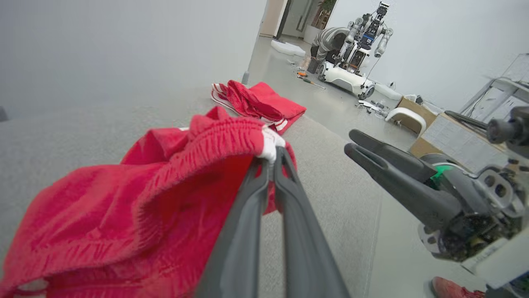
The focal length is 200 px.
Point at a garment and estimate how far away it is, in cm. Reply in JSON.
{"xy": [256, 102], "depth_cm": 41.6}
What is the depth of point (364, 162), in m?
0.145
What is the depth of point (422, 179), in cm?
17.2
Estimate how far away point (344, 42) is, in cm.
224.9
